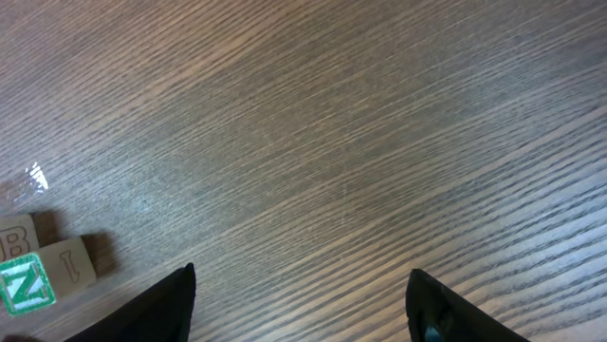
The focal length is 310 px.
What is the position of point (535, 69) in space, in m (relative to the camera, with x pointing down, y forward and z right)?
(-0.054, 0.162, 0.125)

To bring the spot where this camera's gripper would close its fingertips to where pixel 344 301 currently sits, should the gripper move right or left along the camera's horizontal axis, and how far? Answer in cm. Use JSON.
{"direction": "right", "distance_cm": 2.6}

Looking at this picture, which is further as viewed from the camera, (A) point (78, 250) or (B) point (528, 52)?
(A) point (78, 250)

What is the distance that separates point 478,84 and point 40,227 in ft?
0.899

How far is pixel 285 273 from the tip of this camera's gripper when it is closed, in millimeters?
91

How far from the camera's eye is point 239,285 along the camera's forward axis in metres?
0.185

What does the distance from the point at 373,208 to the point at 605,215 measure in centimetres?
12.5

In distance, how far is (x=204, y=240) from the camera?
0.184m

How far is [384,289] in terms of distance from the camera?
0.585 feet

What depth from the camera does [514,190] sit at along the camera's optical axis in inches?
6.62

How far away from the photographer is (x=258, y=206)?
7.08 inches

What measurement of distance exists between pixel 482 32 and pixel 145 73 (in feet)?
0.619

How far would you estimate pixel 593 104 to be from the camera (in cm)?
16.1

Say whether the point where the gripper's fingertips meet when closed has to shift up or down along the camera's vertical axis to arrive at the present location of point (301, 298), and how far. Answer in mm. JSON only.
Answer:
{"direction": "down", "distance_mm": 41}

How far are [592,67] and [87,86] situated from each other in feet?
0.920

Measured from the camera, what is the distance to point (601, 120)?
162mm

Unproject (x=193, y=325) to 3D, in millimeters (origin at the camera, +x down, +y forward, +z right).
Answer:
(96, 189, -66)

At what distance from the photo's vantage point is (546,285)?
171 mm

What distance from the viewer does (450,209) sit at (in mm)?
172

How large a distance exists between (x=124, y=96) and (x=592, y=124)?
26.0 cm

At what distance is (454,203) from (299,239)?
0.090m

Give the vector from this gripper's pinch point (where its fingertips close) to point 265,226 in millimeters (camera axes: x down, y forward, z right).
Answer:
(-2, 86, -21)

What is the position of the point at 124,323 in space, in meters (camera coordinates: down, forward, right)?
(0.030, 0.060, -0.035)
